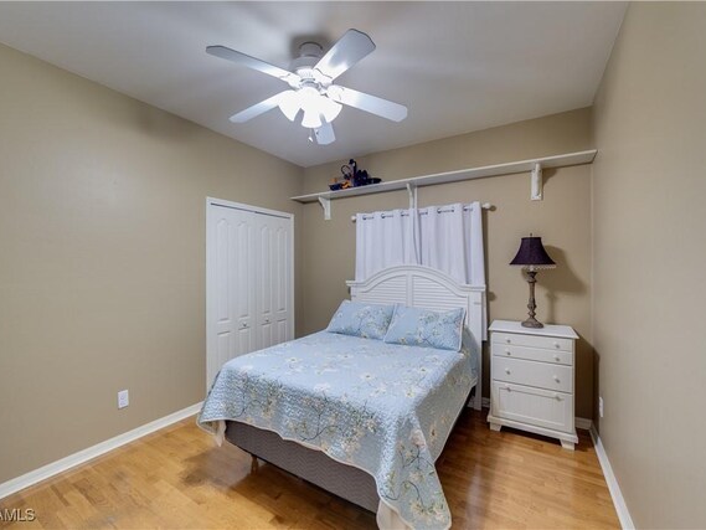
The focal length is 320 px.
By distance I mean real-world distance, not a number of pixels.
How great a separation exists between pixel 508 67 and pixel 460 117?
26.7 inches

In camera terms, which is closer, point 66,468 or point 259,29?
point 259,29

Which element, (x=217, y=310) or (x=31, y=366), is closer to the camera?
(x=31, y=366)

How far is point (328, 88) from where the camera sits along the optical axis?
1811 mm

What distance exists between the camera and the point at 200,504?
5.70ft

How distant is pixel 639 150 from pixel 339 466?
6.66 feet

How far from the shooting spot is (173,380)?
267 cm

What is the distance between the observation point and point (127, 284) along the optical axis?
92.5 inches

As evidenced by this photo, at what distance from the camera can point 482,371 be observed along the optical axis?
9.63ft

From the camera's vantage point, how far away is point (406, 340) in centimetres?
261

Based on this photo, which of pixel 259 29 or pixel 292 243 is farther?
pixel 292 243

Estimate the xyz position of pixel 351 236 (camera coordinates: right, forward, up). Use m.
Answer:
(-0.02, 3.69, 0.33)

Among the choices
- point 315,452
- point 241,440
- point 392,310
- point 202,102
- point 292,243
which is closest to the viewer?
point 315,452

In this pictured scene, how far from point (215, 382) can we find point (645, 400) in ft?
7.31

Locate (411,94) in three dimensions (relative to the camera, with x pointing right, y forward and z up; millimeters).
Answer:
(428, 2369, 1258)

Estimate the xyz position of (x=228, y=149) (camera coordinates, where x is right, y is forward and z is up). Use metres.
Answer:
(-1.23, 3.11, 1.14)

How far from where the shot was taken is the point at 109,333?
2.25m

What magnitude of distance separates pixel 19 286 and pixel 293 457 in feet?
6.22

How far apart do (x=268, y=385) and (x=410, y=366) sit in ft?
2.87

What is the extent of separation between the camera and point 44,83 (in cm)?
194

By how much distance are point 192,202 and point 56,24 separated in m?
1.36

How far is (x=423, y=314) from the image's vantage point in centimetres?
272

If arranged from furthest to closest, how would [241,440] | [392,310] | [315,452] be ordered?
1. [392,310]
2. [241,440]
3. [315,452]
